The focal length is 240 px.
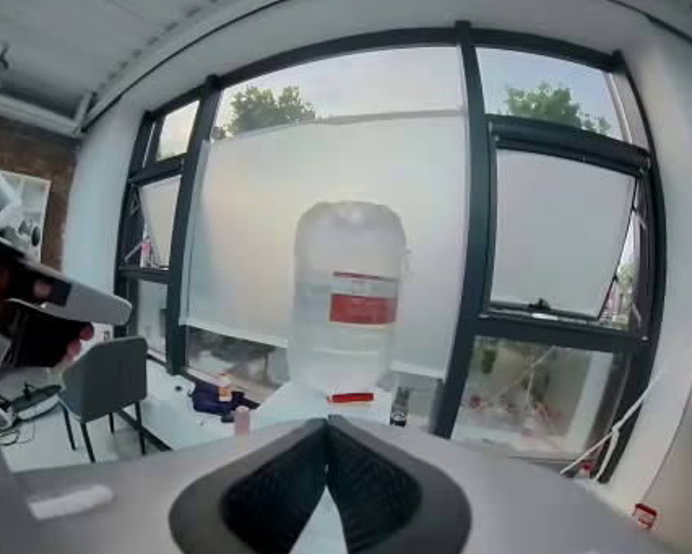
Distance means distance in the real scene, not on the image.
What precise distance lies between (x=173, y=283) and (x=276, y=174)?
962 mm

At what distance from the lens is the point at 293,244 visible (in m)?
1.217

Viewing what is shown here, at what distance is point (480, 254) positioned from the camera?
2.944 ft

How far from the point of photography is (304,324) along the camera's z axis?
0.508 m

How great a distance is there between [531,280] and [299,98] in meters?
1.533

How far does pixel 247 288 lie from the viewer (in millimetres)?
1286

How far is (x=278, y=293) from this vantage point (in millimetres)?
1230

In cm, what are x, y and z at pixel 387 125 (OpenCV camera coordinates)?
(21.0, -74.1, 111.2)

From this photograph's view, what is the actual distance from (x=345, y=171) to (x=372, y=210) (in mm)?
767

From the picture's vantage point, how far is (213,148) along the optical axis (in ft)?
4.671

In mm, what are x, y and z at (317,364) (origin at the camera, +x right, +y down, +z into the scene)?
(-59, 186, 495)

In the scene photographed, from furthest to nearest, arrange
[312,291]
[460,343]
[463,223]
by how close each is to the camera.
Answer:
[463,223] → [460,343] → [312,291]

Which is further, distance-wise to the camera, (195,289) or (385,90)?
(195,289)

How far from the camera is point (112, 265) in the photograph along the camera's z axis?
5.193 feet

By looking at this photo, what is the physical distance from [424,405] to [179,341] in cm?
154.3

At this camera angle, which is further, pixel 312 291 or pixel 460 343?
pixel 460 343

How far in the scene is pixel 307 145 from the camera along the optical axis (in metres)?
1.224

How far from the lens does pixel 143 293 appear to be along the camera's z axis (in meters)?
1.681

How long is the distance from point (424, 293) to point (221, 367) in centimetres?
126.9

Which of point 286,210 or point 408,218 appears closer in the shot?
point 408,218

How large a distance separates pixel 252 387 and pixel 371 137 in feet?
4.946

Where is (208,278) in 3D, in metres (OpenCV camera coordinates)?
(-0.843, 0.000, 1.376)

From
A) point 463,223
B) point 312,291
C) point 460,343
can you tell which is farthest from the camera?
point 463,223
